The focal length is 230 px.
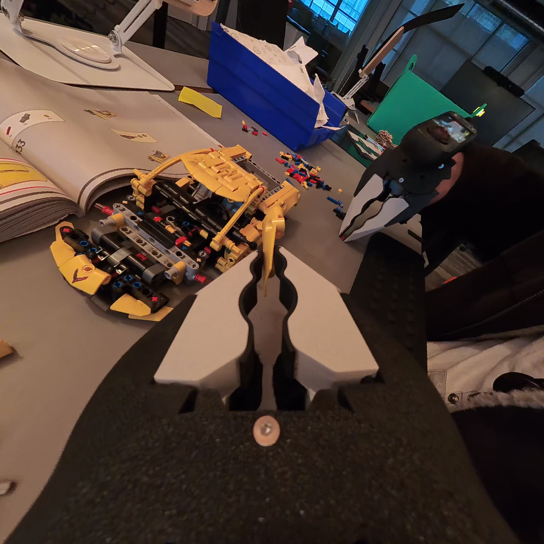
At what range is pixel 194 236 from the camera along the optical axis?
0.206 metres

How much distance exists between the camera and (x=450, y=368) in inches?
10.17

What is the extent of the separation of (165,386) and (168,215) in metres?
0.195

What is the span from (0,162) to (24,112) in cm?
6.9

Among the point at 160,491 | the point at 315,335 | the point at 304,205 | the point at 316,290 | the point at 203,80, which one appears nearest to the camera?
the point at 160,491

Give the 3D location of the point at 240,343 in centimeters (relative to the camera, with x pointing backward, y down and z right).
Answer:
(-7.4, 2.3, -1.0)

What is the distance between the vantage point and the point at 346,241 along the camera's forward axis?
370 mm

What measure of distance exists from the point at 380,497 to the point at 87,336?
0.586ft

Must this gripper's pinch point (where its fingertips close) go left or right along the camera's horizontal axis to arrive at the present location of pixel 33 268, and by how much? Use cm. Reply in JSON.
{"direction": "left", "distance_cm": 16.7}

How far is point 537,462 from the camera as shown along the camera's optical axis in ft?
0.501

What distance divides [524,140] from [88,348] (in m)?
7.595

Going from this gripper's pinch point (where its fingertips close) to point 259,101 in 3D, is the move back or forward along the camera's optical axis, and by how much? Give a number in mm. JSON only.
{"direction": "forward", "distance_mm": 338}

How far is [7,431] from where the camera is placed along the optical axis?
0.113 meters

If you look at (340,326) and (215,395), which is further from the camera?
(340,326)

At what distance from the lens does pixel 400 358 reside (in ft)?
0.228

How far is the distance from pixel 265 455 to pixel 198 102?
555 mm

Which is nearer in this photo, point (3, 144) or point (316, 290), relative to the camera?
point (316, 290)

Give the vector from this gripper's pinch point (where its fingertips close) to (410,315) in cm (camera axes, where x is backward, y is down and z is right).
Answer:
(-13.1, 6.9, 17.1)

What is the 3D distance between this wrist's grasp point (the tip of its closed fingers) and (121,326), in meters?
0.120

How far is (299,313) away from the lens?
86mm

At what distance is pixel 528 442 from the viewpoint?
0.532ft

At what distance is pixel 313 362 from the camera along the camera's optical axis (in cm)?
6.8

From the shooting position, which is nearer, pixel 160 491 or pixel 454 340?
pixel 160 491

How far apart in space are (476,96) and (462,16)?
1.438m

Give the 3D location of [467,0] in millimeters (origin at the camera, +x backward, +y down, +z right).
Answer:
(-4184, -4968, 3592)

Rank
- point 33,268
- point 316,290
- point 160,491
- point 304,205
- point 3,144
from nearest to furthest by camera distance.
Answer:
1. point 160,491
2. point 316,290
3. point 33,268
4. point 3,144
5. point 304,205

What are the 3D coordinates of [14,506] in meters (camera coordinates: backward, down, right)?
(-0.102, 0.105, -0.115)
